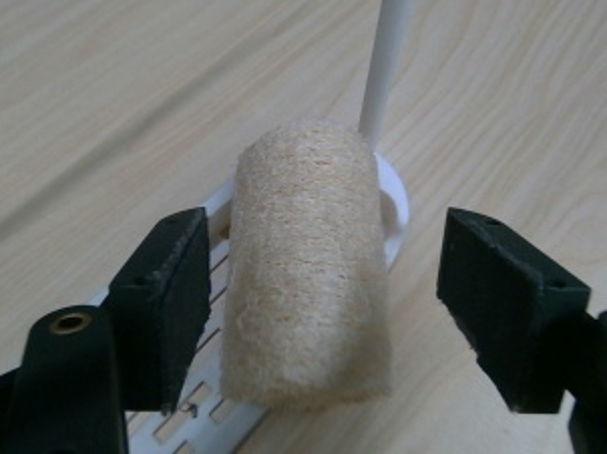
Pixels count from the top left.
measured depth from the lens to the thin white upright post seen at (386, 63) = 0.12 metres
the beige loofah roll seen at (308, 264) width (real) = 0.04 metres
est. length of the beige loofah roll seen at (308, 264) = 0.08 metres
